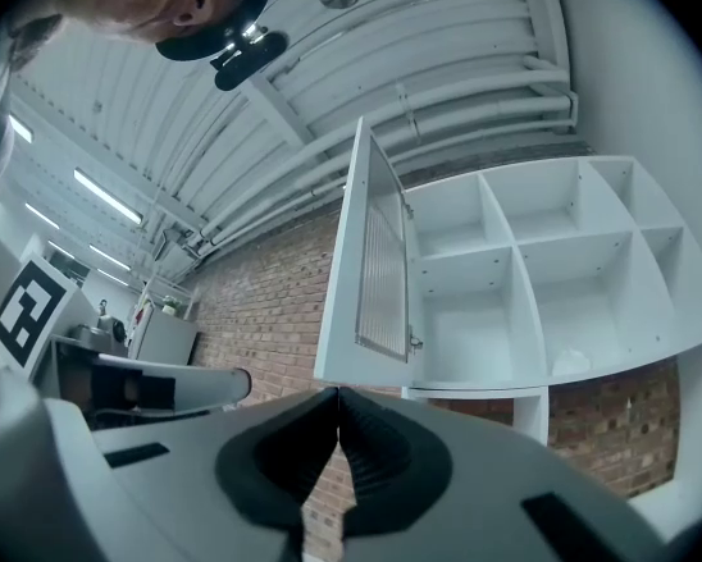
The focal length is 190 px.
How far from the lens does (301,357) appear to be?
885mm

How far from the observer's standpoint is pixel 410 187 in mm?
1101

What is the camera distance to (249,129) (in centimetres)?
123.0

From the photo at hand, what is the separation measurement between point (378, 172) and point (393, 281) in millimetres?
264

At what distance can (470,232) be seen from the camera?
0.697 m

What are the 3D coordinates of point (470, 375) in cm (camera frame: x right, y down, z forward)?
(35.7, 27.2, 48.4)

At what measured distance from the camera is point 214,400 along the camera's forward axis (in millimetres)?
92

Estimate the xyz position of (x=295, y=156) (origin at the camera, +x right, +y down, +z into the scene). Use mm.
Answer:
(-347, -807, 1113)

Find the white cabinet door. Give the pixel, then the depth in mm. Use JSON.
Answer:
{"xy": [373, 264], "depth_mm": 293}

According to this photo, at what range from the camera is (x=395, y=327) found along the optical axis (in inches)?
12.97

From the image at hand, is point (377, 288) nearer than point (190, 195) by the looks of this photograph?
Yes

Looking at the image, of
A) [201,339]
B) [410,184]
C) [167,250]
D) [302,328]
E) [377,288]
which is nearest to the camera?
[377,288]

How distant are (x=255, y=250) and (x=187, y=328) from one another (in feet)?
3.292

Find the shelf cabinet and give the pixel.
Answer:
[545, 272]

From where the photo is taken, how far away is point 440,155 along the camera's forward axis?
1.055m

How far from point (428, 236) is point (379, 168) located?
437 mm

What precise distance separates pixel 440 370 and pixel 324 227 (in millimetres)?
1115

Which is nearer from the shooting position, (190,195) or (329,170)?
(329,170)

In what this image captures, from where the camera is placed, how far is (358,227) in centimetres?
27.2
